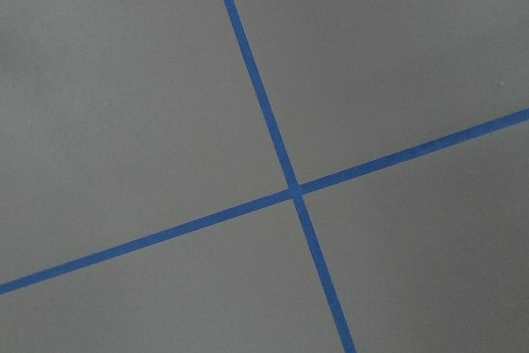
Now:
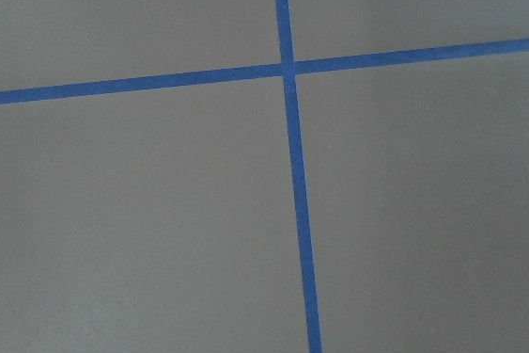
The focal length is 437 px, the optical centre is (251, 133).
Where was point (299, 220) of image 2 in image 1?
[335, 318]
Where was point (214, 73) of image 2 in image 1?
[239, 208]
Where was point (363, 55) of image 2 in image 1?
[354, 167]
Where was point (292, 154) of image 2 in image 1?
[316, 262]
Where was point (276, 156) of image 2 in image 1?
[303, 266]
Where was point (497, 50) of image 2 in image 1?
[467, 137]
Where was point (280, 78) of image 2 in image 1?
[290, 201]
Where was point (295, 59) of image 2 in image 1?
[299, 183]
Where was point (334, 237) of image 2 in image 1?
[370, 327]
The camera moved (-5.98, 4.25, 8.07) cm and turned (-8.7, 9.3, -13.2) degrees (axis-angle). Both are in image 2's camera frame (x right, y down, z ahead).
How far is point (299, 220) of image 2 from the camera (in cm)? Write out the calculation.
Same point in image 1: (335, 318)
Lens distortion: small
Without the rotation = (335, 318) rotated by (8.7, -9.3, 13.2) degrees = (227, 248)
Parallax in x = 227 - 299 = -72 px
Pixels from centre = 227 - 251 = -24 px
Depth = (focal length * move right - pixels from centre * move ahead) / parallax = (437 * (-5.98) - (-24) * 8.07) / (-72) = (-2613.26 - (-193.68)) / (-72) = -2419.58 / (-72) = 33.6 cm
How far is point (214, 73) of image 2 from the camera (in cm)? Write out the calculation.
Same point in image 1: (239, 208)
Lens distortion: small
Without the rotation = (239, 208) rotated by (8.7, -9.3, 13.2) degrees = (159, 129)
Parallax in y = 129 - 73 = 56 px
Pixels from centre = 129 - 133 = -4 px
Depth = (focal length * move down - pixels from centre * move ahead) / parallax = (437 * 4.25 - (-4) * 8.07) / 56 = (1857.25 - (-32.28)) / 56 = 1889.53 / 56 = 33.7 cm
